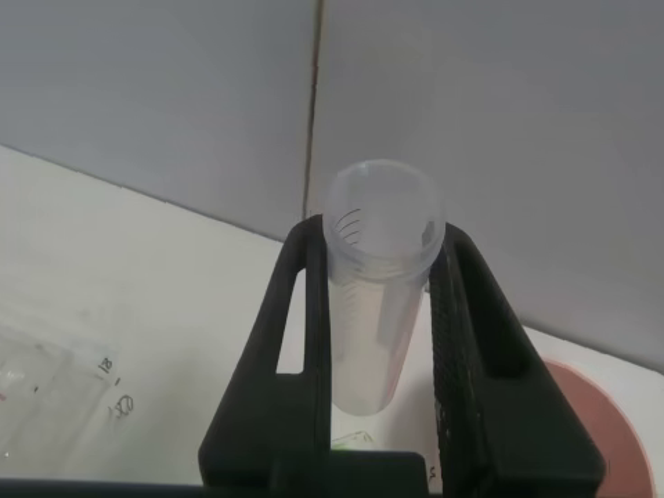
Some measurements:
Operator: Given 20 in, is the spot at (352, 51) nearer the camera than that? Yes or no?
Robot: Yes
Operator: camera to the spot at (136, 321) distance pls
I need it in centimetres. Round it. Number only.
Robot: 40
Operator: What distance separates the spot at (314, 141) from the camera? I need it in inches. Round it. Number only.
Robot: 13
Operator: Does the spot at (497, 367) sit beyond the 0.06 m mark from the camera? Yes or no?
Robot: Yes
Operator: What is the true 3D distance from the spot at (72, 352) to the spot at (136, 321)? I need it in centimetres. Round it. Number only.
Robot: 5
